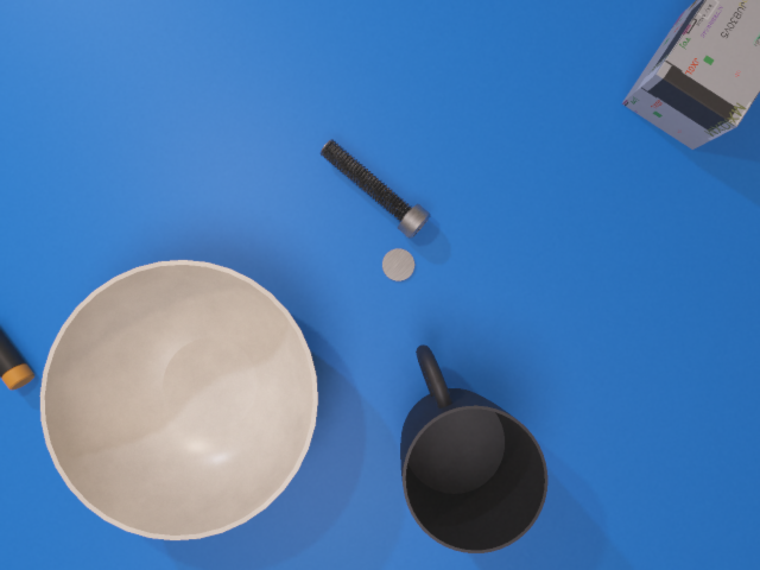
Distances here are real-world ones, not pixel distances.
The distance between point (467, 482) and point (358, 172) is 9.9 in.
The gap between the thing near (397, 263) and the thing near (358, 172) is 0.4 in.
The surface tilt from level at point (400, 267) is 0 degrees.
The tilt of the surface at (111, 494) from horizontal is 73 degrees.
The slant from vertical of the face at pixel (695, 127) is 0 degrees.
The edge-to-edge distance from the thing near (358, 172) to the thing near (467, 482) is 3.3 in.
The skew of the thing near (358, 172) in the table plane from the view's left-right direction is 41 degrees.
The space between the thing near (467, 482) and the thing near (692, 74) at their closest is 9.8 in.
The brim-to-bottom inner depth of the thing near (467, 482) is 3.6 in.
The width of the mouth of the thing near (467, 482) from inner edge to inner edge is 3.3 in.
